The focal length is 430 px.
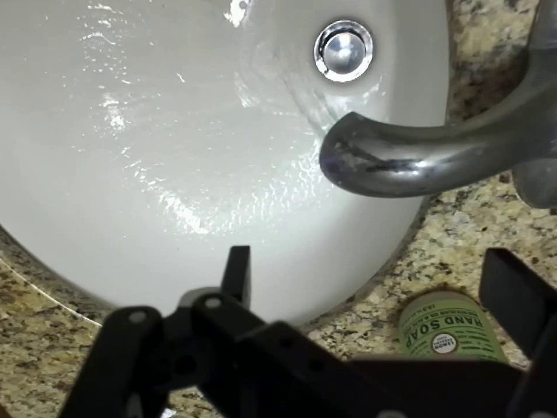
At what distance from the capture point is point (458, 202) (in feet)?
0.939

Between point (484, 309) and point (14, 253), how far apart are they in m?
0.378

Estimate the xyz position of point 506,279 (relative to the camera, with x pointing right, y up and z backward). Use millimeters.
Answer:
(76, -24, -140)

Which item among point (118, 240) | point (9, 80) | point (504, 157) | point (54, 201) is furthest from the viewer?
point (118, 240)

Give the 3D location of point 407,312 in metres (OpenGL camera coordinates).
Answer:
(0.101, -0.081, -0.330)

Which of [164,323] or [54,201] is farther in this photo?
[54,201]

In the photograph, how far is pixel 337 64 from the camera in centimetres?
38.8

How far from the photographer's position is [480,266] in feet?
1.039

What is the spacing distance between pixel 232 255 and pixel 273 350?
5.8 cm

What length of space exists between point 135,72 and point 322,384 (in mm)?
354

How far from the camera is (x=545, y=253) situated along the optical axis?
12.11 inches

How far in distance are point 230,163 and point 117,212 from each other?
0.115 metres

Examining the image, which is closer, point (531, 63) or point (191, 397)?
point (531, 63)

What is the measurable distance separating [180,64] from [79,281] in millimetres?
211

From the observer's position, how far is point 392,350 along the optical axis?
37.2cm

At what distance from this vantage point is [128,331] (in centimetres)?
10.2

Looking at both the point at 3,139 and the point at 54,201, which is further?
the point at 54,201

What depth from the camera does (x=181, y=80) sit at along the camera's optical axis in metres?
0.382

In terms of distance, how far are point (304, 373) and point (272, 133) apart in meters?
0.347

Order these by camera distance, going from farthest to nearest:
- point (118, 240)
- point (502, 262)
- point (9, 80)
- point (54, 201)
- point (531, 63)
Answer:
point (118, 240)
point (54, 201)
point (9, 80)
point (531, 63)
point (502, 262)

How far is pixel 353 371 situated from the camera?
82mm

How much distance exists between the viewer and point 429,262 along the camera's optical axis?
12.45 inches

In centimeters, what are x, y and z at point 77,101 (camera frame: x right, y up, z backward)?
(-17.0, 9.1, -36.6)
